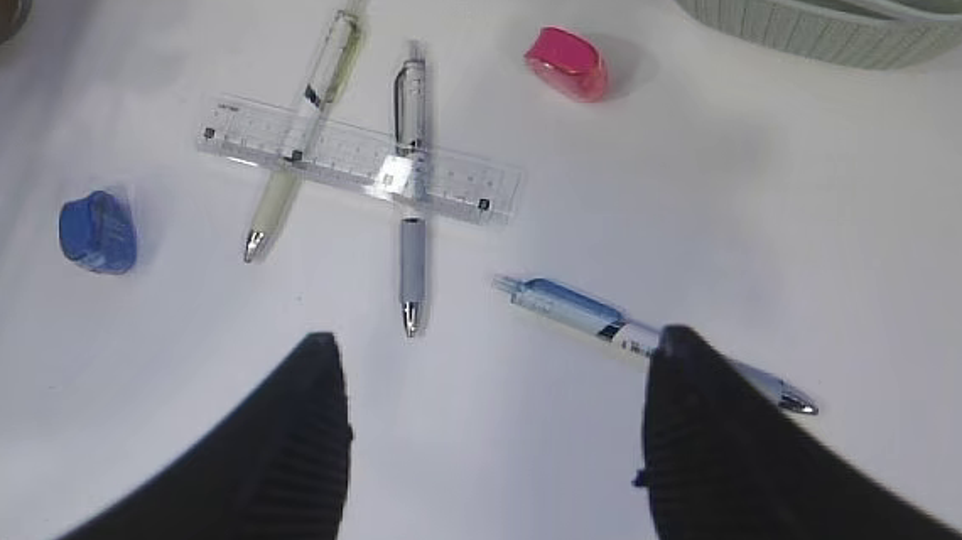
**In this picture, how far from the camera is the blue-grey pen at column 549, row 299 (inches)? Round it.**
15 in

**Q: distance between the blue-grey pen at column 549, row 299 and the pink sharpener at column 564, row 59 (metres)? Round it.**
0.11 m

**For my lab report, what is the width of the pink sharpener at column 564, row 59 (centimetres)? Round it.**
4 cm

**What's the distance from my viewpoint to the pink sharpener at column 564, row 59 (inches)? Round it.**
15 in

